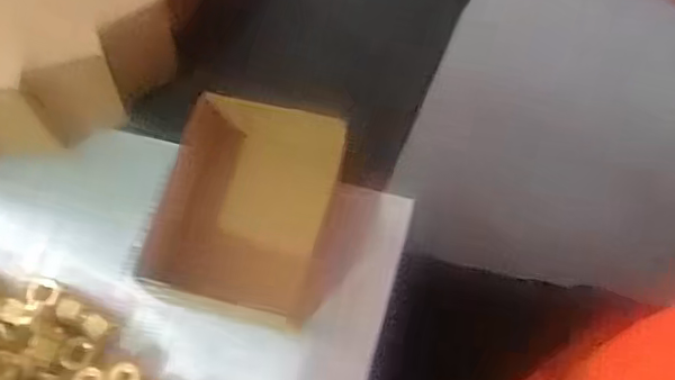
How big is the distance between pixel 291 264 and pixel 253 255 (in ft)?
0.104

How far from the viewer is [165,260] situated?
1.607 feet

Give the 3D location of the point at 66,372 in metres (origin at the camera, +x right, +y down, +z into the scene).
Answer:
(-0.191, 0.129, 0.445)

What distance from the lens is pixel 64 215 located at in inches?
20.62

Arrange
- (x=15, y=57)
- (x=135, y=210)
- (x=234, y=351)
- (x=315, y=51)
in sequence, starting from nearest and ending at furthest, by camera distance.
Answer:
(x=15, y=57), (x=234, y=351), (x=135, y=210), (x=315, y=51)

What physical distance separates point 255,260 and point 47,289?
0.159 metres

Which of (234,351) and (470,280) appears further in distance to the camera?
(470,280)

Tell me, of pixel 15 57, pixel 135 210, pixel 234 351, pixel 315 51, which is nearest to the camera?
pixel 15 57

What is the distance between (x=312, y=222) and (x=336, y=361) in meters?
0.114

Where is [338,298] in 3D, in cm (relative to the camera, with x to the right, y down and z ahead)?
(0.0, 8.6, 49.9)

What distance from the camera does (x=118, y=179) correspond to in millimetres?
538

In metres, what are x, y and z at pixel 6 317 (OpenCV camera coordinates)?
(-0.242, 0.093, 0.459)

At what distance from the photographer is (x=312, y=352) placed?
481 millimetres

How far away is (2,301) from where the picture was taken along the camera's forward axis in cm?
46.7

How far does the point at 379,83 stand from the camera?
636 mm

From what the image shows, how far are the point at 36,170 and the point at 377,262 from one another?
0.304 metres

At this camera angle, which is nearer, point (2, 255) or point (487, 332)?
point (2, 255)

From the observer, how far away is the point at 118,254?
501 mm

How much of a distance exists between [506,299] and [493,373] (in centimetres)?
7.6

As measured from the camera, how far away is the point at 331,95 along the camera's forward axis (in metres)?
0.637

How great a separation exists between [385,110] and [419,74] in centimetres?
4.9

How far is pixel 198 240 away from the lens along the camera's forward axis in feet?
1.647

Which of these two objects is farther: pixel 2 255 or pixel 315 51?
pixel 315 51
